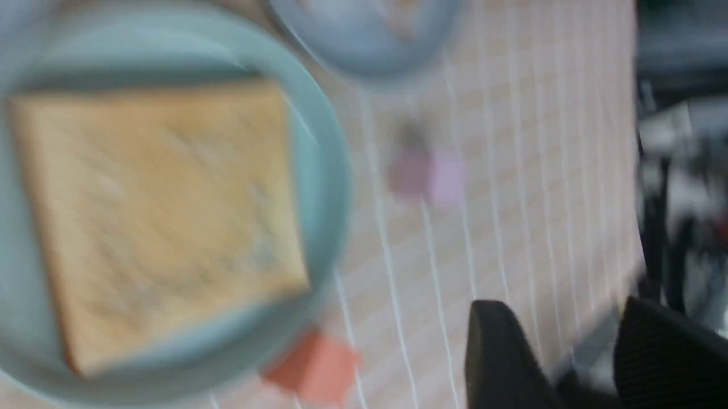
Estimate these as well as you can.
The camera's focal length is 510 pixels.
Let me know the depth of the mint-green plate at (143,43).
23 cm.

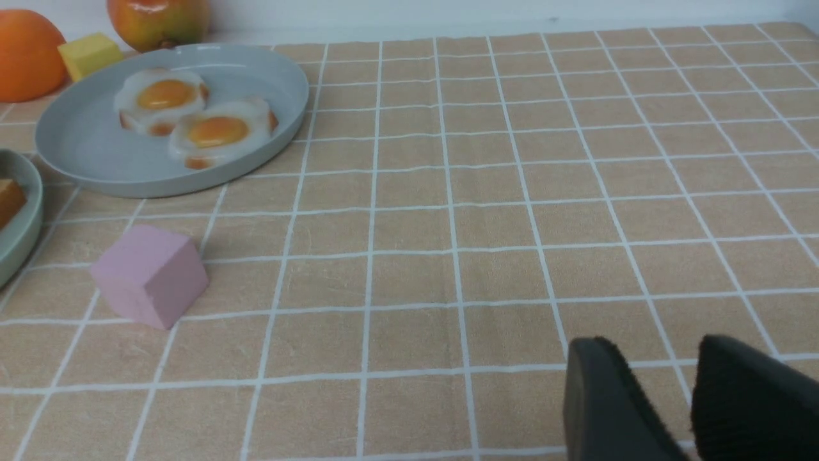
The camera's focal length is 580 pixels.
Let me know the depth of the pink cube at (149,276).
27 cm.

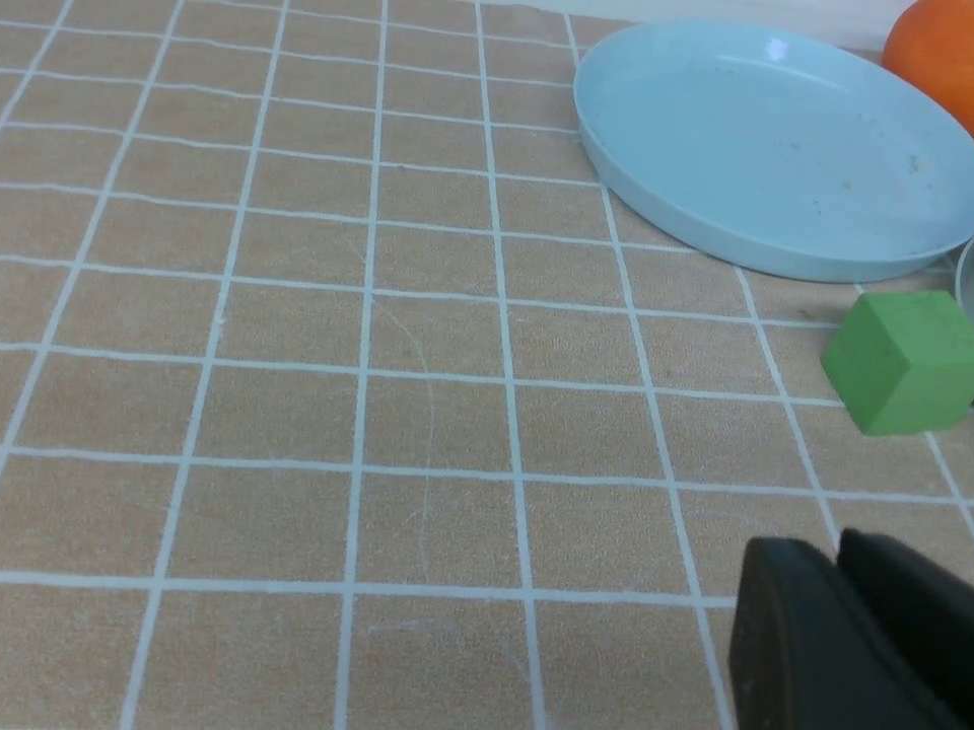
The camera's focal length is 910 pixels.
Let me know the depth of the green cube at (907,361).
29 cm.

